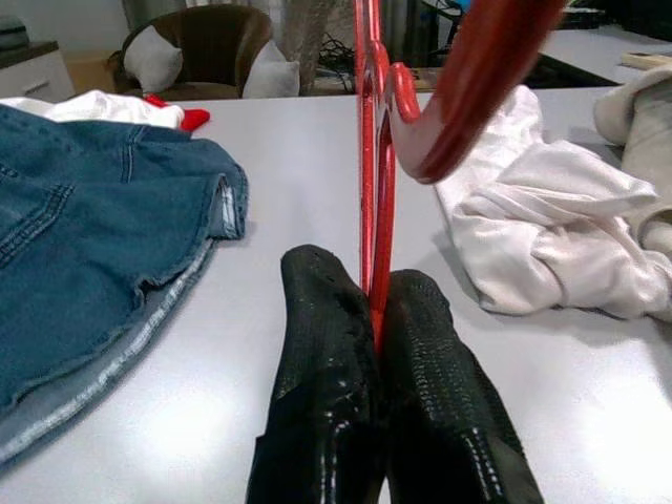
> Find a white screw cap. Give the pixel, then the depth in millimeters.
I don't see the white screw cap anywhere in the frame.
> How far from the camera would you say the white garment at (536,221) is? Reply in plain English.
278 millimetres.
